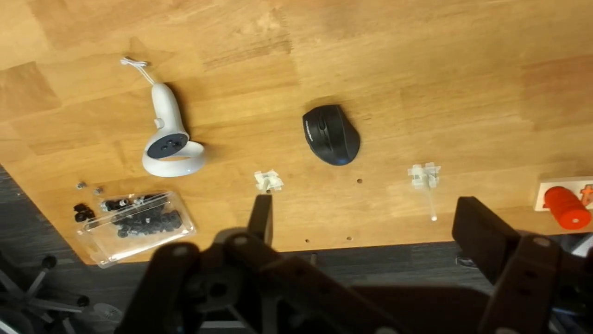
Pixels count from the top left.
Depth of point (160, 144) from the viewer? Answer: 525 mm
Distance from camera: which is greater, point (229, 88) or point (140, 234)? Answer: point (140, 234)
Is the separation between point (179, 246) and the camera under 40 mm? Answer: nope
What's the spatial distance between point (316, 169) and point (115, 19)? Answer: 360 mm
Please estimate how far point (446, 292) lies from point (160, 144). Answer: 505 mm
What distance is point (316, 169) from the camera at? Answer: 556 mm
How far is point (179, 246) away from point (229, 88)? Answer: 422 mm
